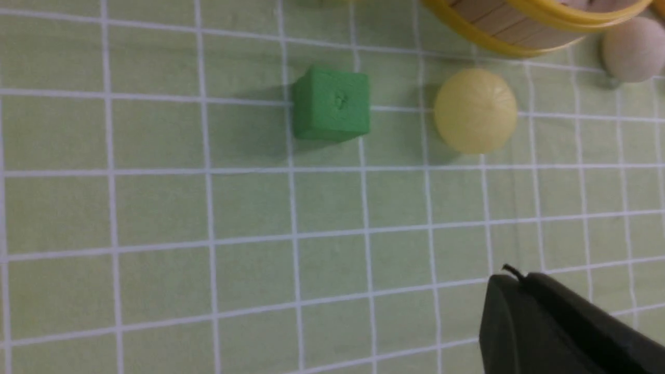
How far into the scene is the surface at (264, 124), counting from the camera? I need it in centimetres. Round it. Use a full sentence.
The surface at (264, 124) lies at roughly 28 centimetres from the camera.
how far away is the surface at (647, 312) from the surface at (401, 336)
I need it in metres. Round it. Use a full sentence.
The vector from the surface at (401, 336) to the surface at (647, 312) has a length of 0.23 metres.
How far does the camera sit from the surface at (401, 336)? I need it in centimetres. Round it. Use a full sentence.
Along the camera's viewing axis, the surface at (401, 336) is 30 centimetres out.
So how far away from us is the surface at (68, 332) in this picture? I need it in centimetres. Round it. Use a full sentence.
In camera coordinates, the surface at (68, 332) has a depth of 23 centimetres.
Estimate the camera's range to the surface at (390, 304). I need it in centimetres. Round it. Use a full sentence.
The surface at (390, 304) lies at roughly 30 centimetres from the camera.
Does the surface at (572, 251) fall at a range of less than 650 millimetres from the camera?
yes
